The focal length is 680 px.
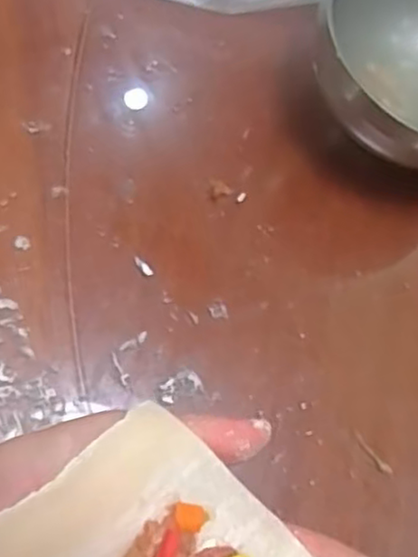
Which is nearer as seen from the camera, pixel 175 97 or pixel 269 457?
pixel 269 457

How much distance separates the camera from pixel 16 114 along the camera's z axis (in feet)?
1.058

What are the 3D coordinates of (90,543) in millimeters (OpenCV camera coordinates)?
(-34, 76, 193)

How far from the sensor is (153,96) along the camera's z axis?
35.0 centimetres

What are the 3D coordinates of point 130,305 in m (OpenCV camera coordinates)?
(-0.037, 0.012, 0.310)

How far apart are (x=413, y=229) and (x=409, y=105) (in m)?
0.061

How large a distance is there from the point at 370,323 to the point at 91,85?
0.180m

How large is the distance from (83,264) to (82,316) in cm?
2.5

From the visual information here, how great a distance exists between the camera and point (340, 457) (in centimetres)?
31.0

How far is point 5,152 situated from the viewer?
0.316m

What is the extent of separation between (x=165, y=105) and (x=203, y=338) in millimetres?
126

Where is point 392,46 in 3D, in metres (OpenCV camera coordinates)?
(0.085, -0.111, 0.336)

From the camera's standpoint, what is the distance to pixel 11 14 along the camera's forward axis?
339mm

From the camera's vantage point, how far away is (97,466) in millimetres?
196

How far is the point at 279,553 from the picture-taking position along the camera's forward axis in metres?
0.207

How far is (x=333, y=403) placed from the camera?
316mm

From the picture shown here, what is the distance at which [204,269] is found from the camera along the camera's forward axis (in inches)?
12.68

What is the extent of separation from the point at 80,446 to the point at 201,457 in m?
0.041

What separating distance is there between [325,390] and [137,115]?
0.161 meters
